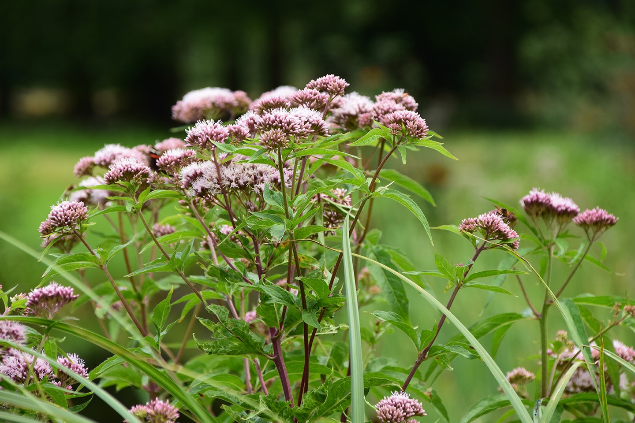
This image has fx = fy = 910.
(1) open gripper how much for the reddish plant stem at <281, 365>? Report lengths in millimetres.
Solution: about 8 mm
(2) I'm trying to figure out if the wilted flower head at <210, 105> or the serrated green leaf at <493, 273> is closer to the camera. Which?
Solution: the serrated green leaf
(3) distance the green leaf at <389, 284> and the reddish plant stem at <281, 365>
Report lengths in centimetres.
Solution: about 14.2 cm
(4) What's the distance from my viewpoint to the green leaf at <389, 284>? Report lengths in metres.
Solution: about 0.802 m
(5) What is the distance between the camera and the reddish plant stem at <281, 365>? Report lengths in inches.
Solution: about 28.0 in
